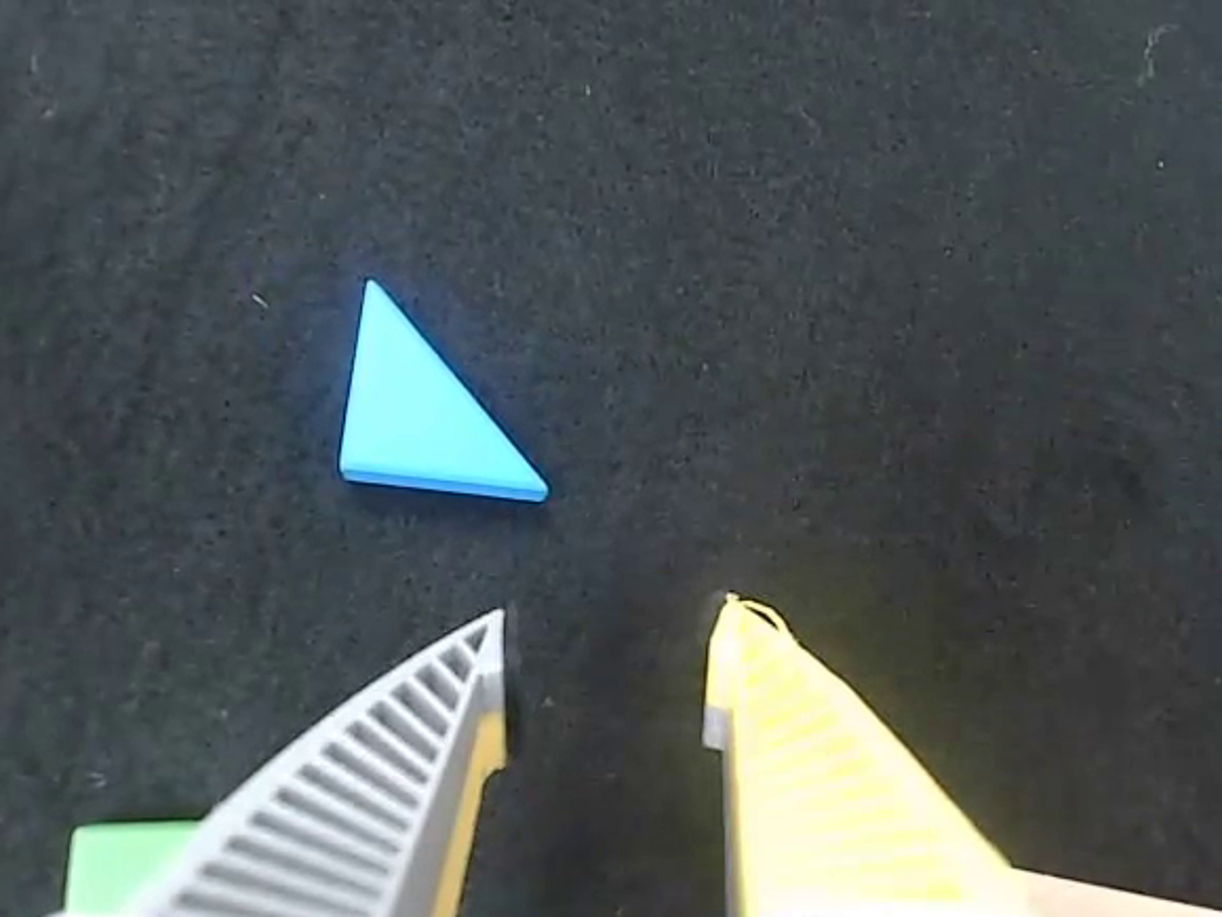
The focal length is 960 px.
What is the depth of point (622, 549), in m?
0.17
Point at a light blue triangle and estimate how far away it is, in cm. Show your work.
Position in the image: (424, 412)
Endpoints: (348, 480), (462, 384)
Span in the image = √((462 − 348)² + (480 − 384)²) = 149 px
Actual span ≈ 2.5 cm
Depth = focal length × actual span ÷ span in the image = 960 × 2.5 ÷ 149 = 16.1 cm
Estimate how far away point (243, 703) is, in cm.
15.2
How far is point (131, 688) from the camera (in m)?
0.15
